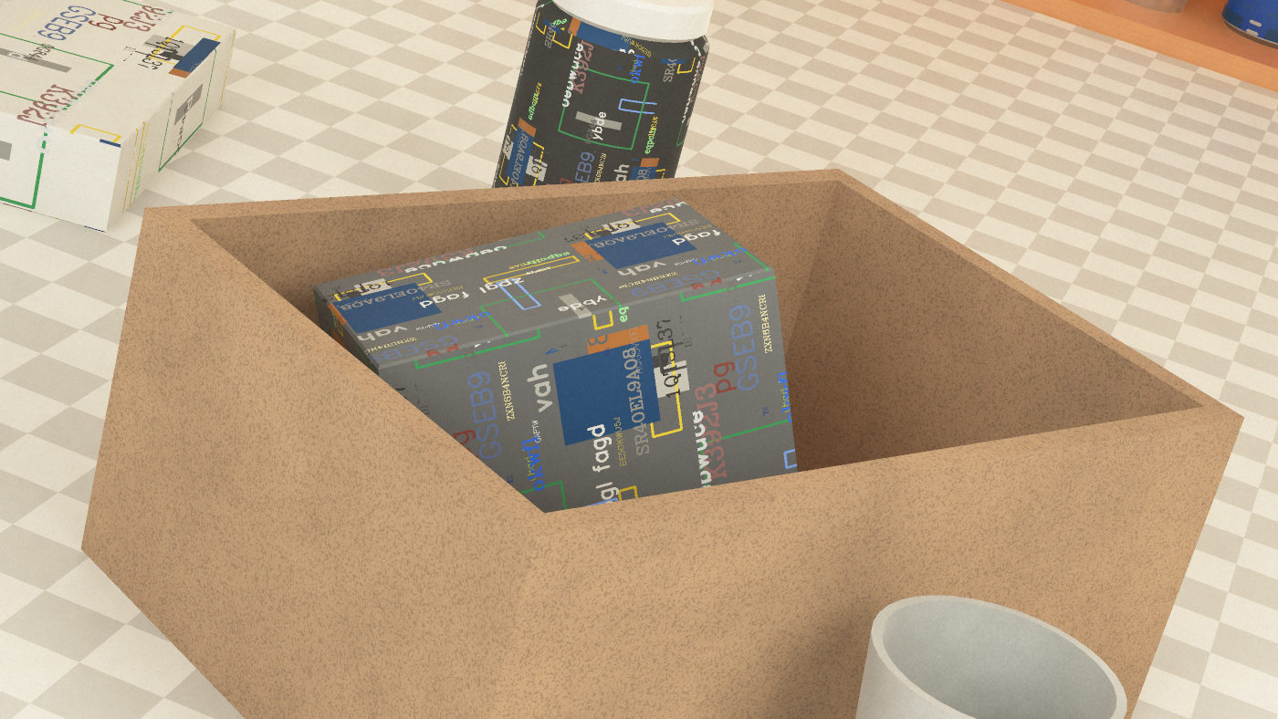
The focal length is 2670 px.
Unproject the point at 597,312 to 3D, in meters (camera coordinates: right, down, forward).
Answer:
(-0.012, -0.014, 0.775)

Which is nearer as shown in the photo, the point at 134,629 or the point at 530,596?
the point at 530,596

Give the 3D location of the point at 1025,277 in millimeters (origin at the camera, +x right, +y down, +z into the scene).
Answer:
(190, -40, 1307)

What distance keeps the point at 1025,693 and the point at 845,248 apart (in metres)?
0.26

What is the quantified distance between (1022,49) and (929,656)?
97.9 centimetres

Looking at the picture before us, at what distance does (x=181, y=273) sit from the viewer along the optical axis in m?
0.79

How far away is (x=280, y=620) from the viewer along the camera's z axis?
769 mm

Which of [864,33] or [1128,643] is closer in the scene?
[1128,643]

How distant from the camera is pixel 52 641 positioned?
2.622ft

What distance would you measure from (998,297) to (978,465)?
15.9cm

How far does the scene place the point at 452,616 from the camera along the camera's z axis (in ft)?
2.32

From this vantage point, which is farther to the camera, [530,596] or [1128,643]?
[1128,643]

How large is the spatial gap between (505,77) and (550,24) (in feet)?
1.09

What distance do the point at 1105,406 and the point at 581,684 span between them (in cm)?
26.6

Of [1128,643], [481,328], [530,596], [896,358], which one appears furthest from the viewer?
[896,358]

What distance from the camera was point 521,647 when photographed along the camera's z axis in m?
0.69

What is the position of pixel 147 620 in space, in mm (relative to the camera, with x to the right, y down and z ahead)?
(-152, 81, 823)

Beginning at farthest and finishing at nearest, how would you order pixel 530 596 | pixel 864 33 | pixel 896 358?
pixel 864 33, pixel 896 358, pixel 530 596

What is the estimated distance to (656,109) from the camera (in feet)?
3.48

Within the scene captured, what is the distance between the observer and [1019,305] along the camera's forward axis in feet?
3.05

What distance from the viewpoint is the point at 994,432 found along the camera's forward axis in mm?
943

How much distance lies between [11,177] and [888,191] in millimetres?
485

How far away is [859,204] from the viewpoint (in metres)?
0.98
